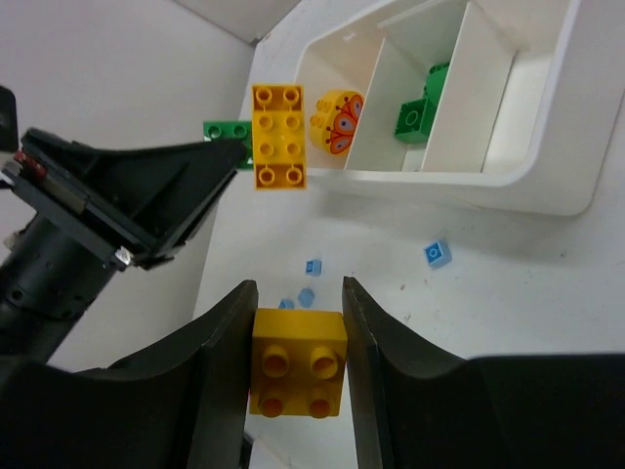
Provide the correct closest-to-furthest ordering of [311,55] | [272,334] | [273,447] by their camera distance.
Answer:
1. [272,334]
2. [311,55]
3. [273,447]

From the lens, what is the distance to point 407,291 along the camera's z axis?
327 millimetres

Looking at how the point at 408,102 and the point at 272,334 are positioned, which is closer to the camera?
the point at 272,334

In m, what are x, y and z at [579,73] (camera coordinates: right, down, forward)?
(0.126, -0.077, 0.181)

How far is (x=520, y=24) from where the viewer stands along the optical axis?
260 millimetres

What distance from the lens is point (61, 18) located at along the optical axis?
70.7 cm

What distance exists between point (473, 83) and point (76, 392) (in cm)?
29.1

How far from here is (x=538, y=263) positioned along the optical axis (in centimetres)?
24.4

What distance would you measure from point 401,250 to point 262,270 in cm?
26.5

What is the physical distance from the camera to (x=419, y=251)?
327 millimetres

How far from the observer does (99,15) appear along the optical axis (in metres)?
0.74

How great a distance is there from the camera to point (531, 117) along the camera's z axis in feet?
0.88

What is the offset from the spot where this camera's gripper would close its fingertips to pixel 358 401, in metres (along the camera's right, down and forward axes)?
(0.016, 0.021, -0.056)

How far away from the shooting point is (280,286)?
503 mm

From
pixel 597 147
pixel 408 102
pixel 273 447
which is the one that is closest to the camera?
pixel 597 147

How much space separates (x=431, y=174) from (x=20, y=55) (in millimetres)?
795

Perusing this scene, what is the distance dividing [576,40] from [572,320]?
0.15 m

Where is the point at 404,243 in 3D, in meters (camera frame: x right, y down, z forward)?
(0.080, 0.006, 0.343)

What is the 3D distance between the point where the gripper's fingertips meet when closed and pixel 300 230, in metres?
0.35

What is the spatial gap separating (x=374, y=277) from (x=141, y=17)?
0.77 metres

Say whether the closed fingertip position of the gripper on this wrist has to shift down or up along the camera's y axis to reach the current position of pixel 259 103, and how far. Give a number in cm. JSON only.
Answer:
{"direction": "up", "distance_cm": 9.9}

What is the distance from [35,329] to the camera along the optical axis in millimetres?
231

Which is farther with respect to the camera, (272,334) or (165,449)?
(272,334)

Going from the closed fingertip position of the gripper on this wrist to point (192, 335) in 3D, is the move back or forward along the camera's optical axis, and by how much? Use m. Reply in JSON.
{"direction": "back", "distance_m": 0.058}

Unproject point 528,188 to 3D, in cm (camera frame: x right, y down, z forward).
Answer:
(10.3, -2.4, 18.3)

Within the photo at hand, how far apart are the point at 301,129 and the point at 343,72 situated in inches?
8.64
